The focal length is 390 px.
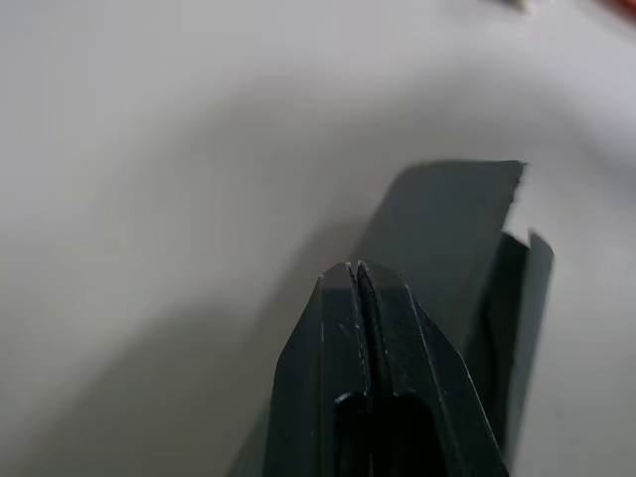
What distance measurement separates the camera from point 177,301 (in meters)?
0.135

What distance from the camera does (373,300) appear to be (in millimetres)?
72

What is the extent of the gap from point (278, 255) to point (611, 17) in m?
0.369

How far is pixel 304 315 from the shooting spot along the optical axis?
0.074 metres

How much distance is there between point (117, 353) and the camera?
124 millimetres

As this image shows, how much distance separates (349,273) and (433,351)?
1.00 inches

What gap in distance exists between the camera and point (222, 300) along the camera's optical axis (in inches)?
5.45

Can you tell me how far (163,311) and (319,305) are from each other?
0.081 m

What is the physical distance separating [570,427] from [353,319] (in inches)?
4.77

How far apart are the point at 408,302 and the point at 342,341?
0.015 metres

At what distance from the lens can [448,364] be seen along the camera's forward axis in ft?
0.205

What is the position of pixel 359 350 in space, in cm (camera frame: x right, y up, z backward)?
(0.6, -1.8, -6.3)

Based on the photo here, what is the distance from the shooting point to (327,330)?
6.7 cm

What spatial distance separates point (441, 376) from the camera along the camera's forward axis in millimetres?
60

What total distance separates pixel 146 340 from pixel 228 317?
27mm

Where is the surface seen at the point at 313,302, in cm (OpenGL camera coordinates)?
(-0.1, -1.2, -7.5)

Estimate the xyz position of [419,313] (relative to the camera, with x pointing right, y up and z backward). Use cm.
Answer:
(1.8, -1.3, -7.1)

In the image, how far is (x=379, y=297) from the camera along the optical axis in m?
0.072
